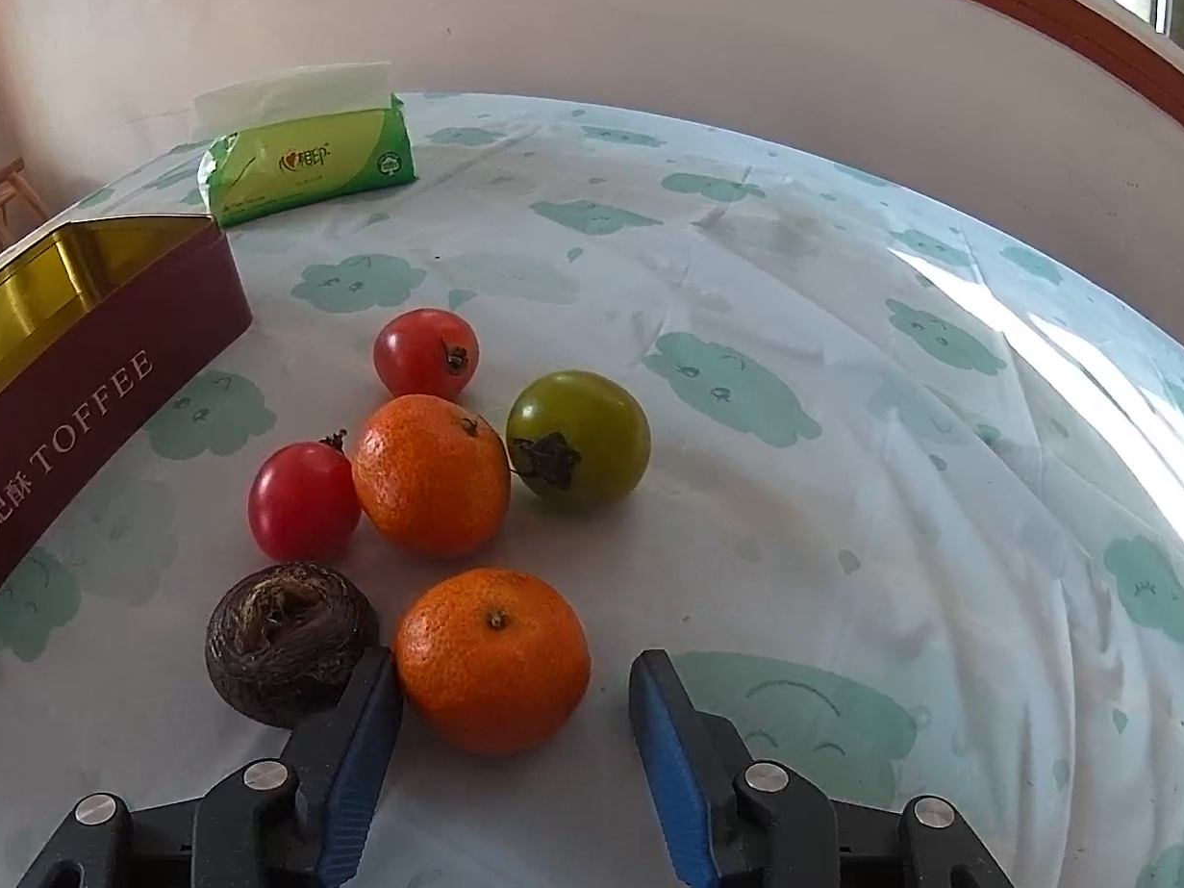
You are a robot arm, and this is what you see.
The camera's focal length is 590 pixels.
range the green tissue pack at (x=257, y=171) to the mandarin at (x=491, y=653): 27.7cm
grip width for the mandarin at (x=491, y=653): 3.1cm
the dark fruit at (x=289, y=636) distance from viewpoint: 10.0cm
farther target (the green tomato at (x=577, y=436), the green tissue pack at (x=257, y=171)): The green tissue pack
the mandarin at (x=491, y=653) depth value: 9.3cm
